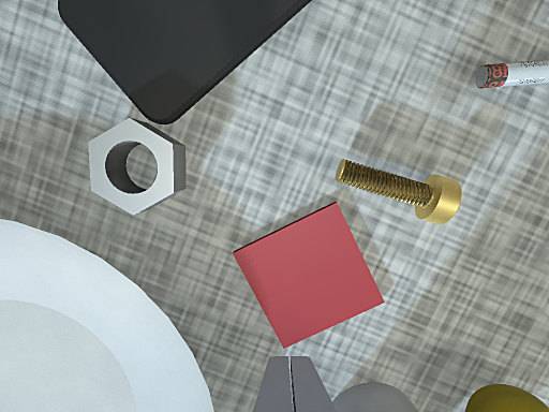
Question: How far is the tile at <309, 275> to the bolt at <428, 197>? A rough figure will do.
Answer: roughly 0.07 meters

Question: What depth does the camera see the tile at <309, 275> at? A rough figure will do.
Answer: roughly 0.17 meters

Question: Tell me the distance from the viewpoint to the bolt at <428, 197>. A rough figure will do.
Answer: roughly 0.15 meters

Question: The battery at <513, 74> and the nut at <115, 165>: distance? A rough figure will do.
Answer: roughly 0.19 meters

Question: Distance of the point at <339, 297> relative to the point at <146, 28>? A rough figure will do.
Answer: roughly 0.16 meters

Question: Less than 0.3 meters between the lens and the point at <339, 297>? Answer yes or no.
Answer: yes

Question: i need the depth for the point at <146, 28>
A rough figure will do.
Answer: roughly 0.15 meters

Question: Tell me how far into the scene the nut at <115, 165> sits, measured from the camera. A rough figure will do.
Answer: roughly 0.15 meters

